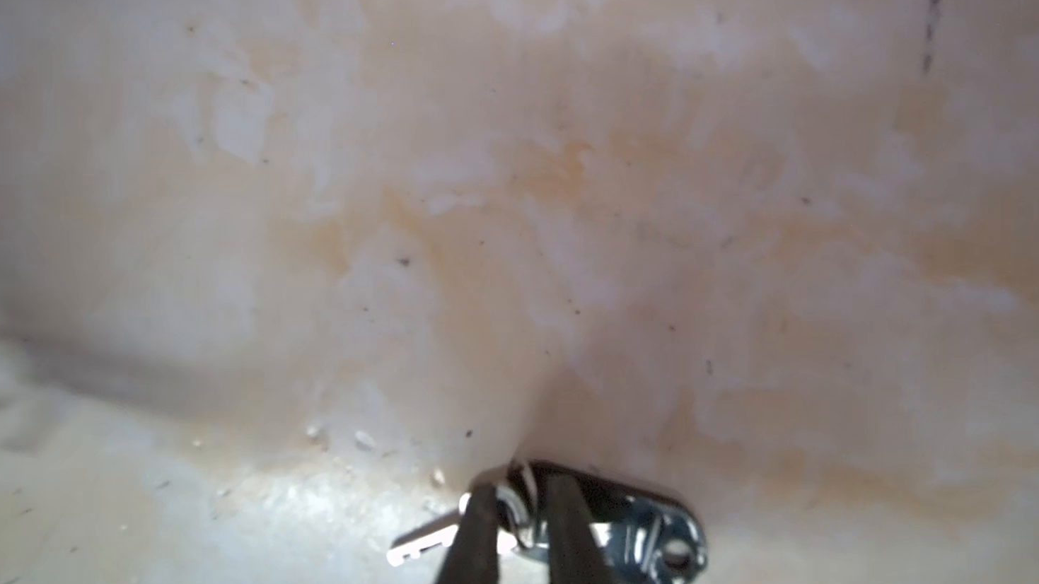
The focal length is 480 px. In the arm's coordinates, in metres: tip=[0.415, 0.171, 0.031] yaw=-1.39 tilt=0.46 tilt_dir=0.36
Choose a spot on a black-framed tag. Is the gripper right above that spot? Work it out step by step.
Black-framed tag: pixel (656, 546)
Going straight down, the gripper lands at: (520, 483)
Gap right in the picture ≈ 0.030 m
Gap up in the picture ≈ -0.013 m
Picture right, in the arm's axes = (cos(yaw), sin(yaw)) = (cos(-1.39), sin(-1.39)) = (0.180, -0.984)
Picture up, in the arm's axes = (-sin(yaw), cos(yaw)) = (0.984, 0.180)
Move = gap right × picture right + gap up × picture up = 0.030 × (0.180, -0.984) + (-0.013) × (0.984, 0.180) = (-0.007, -0.032) m
New position = tip + move = (0.415, 0.171) + (-0.007, -0.032) = (0.408, 0.139) m
Length of the move = √((-0.007)² + (-0.032)²) = 0.033 m
Lined up (within 0.02 m)? 0.033 ≥ 0.02, so no
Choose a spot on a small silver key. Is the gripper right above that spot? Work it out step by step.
Small silver key: pixel (422, 543)
Going straight down, the gripper lands at: (520, 483)
Gap right in the picture ≈ -0.024 m
Gap up in the picture ≈ -0.016 m
Picture right, in the arm's axes = (cos(yaw), sin(yaw)) = (cos(-1.39), sin(-1.39)) = (0.180, -0.984)
Picture up, in the arm's axes = (-sin(yaw), cos(yaw)) = (0.984, 0.180)
Move = gap right × picture right + gap up × picture up = -0.024 × (0.180, -0.984) + (-0.016) × (0.984, 0.180) = (-0.020, 0.021) m
New position = tip + move = (0.415, 0.171) + (-0.020, 0.021) = (0.395, 0.192) m
Length of the move = √((-0.020)² + 0.021²) = 0.029 m
Lined up (within 0.02 m)? 0.029 ≥ 0.02, so no
